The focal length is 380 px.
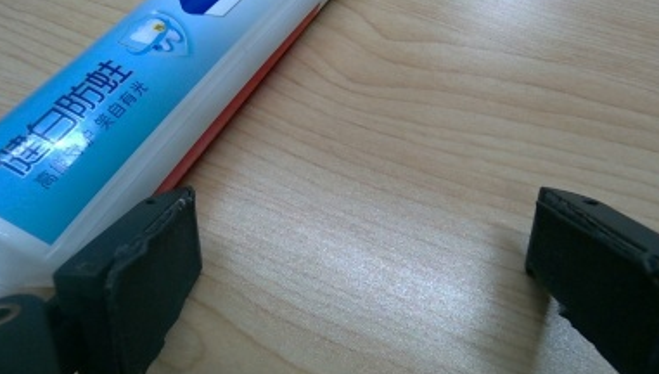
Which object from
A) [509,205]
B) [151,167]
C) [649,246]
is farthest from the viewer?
[509,205]

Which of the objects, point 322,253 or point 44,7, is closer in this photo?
point 322,253

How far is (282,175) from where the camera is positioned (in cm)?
11.6

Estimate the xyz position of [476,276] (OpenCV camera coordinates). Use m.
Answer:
(0.040, 0.024, 0.102)

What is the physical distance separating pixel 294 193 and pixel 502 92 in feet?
0.261

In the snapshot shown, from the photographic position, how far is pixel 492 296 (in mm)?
100

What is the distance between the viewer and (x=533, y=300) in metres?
0.099

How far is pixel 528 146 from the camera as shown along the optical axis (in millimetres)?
119

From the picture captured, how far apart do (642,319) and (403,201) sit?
0.061 m

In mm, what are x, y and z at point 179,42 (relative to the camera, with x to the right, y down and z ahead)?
(-39, -38, 97)

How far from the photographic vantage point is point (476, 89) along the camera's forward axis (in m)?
0.130

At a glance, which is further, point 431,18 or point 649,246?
point 431,18

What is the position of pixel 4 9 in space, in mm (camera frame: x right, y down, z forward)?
(-131, -72, 150)

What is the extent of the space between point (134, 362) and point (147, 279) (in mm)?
13

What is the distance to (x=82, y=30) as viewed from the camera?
0.144 m

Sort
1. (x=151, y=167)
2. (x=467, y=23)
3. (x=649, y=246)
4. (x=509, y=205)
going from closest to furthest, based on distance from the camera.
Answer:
(x=649, y=246), (x=151, y=167), (x=509, y=205), (x=467, y=23)

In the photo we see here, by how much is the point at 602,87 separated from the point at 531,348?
9.5cm

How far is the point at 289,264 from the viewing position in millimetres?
104

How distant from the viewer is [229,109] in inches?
4.39

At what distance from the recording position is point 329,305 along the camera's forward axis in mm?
99

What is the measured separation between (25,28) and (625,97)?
22.3 cm

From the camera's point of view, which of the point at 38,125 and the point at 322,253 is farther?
the point at 322,253

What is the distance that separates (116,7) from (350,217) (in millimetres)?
129
